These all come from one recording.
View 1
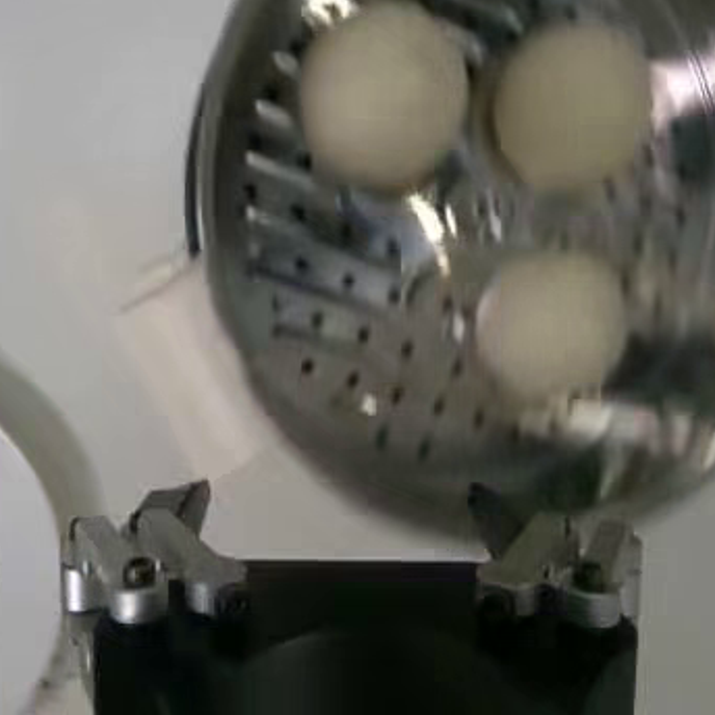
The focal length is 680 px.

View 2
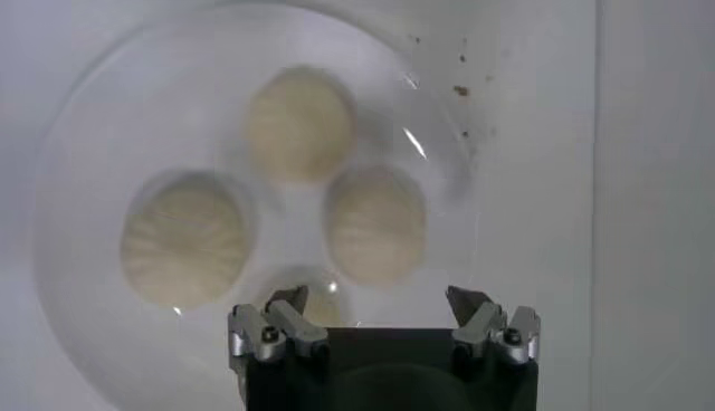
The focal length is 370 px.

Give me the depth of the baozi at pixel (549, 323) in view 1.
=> 12.6 inches
